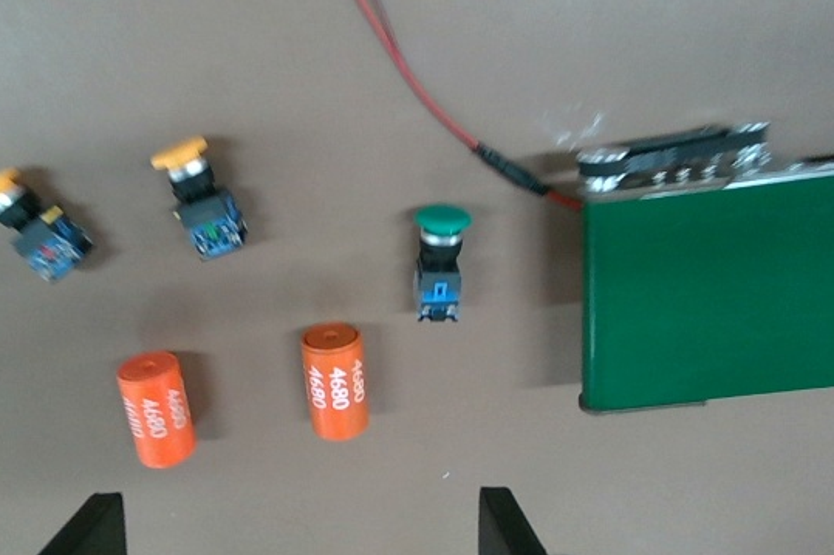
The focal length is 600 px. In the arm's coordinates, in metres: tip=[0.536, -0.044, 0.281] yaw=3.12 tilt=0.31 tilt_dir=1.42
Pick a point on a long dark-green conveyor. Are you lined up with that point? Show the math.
Long dark-green conveyor: pixel (710, 294)
Going straight down, the gripper lands at: (343, 206)
Offset right in the image ≈ 0.233 m
Offset up in the image ≈ -0.040 m
Image right, in the arm's axes = (cos(yaw), sin(yaw)) = (cos(3.12), sin(3.12)) = (-1.000, 0.022)
Image up, in the arm's axes = (-sin(yaw), cos(yaw)) = (-0.022, -1.000)
Move = offset right × image right + offset up × image up = 0.233 × (-1.000, 0.022) + (-0.040) × (-0.022, -1.000) = (-0.232, 0.045) m
New position = tip + move = (0.536, -0.044) + (-0.232, 0.045) = (0.304, 0.001) m
Length of the move = √((-0.232)² + 0.045²) = 0.236 m
Lined up (within 0.02 m)? 0.236 ≥ 0.02, so no
